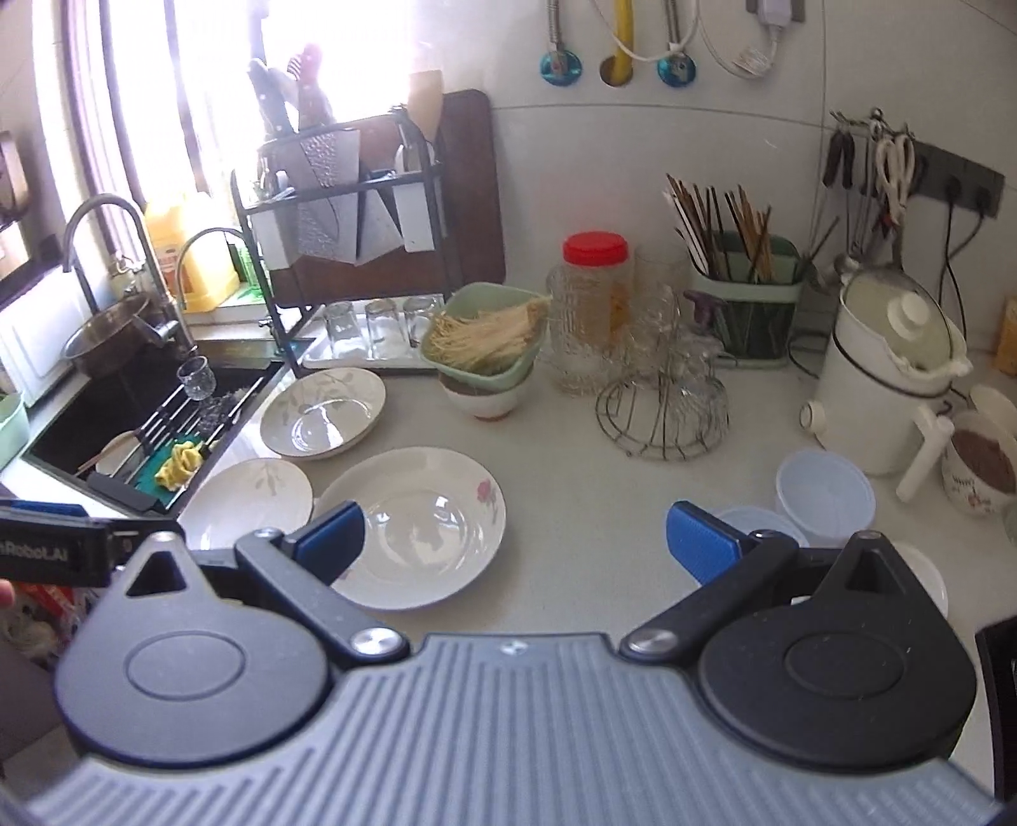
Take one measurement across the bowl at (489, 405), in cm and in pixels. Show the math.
Real span ≈ 9.4 cm
Edge pixels: (449, 398), (528, 391)
Span in the image = √((528 − 449)² + (398 − 391)²) = 79 px
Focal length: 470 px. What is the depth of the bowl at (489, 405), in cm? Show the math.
Distance from the camera = focal length × real span / span in the image = 470 × 9.4 / 79 = 55.9 cm
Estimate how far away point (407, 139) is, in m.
0.51
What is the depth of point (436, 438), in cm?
58.1
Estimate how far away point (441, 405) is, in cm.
63.3
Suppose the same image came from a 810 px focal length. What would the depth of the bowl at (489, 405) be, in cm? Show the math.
Distance from the camera = focal length × real span / span in the image = 810 × 9.4 / 79 = 96.4 cm
